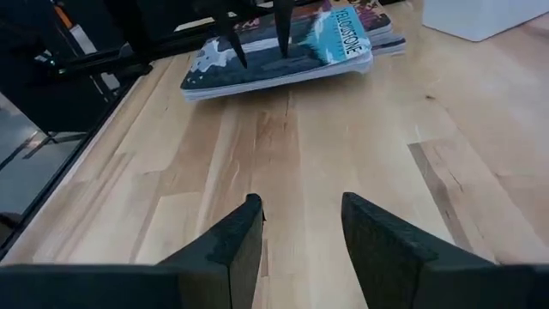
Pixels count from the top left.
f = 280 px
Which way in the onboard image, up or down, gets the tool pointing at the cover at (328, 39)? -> Up
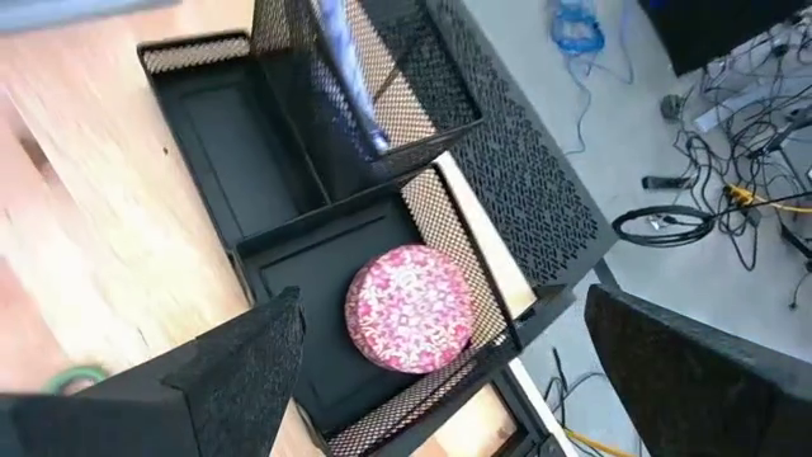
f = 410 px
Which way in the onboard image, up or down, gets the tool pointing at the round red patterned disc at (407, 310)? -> Down
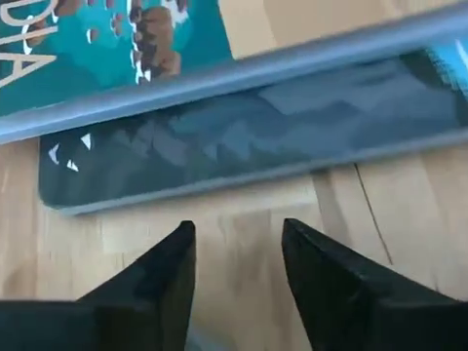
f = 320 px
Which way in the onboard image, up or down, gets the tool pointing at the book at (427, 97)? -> Up
